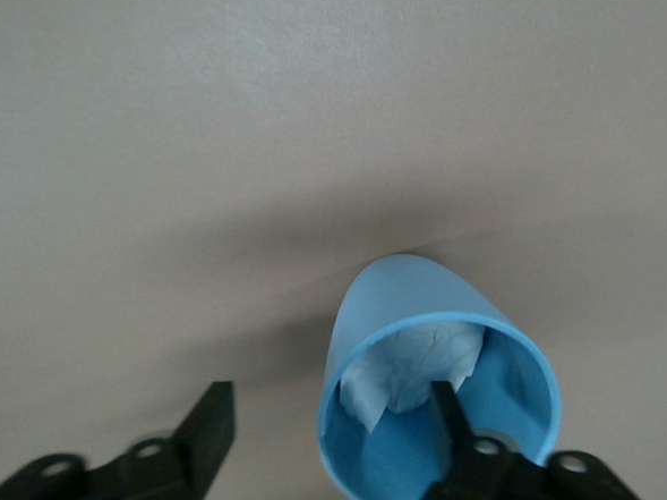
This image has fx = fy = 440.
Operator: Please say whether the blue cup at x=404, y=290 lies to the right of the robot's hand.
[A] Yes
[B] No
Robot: [A] Yes
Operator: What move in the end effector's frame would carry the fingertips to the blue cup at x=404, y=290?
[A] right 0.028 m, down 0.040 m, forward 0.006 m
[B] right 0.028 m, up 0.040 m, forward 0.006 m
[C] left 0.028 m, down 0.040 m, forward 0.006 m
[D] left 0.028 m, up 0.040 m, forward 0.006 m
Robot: [B] right 0.028 m, up 0.040 m, forward 0.006 m
